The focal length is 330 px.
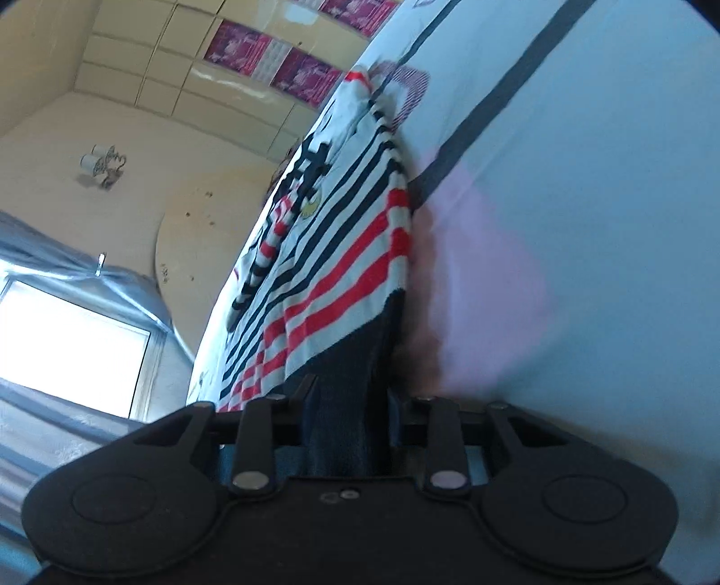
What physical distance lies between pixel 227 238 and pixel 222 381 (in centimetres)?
147.0

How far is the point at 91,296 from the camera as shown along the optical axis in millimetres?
1218

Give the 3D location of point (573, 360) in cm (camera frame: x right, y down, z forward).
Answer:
(6.7, 1.6, 8.5)

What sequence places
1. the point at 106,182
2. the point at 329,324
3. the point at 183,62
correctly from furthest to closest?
the point at 183,62, the point at 106,182, the point at 329,324

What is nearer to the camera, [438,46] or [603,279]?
[603,279]

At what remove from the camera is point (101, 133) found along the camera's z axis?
5.728ft

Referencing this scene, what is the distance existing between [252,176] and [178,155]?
0.626 meters

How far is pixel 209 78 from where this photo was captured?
6.852ft

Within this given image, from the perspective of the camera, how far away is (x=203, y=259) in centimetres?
163.5

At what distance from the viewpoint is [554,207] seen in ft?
0.342

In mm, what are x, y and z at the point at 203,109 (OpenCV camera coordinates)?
(-1262, -1694, 2290)

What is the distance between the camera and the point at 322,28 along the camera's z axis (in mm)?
1905

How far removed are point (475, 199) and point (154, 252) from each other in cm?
182.9

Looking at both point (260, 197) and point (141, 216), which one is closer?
point (141, 216)

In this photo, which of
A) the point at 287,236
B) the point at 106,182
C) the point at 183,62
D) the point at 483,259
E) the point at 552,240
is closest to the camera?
the point at 552,240

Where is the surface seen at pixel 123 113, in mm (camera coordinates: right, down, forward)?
(-1941, -1656, 2002)

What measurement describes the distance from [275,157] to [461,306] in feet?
9.920

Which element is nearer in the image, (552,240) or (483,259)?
(552,240)

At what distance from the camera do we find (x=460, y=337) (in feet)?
0.424

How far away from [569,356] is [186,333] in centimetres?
149.8

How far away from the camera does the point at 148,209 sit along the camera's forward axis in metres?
1.693

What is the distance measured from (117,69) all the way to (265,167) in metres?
1.746

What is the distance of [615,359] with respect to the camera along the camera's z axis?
0.072 m
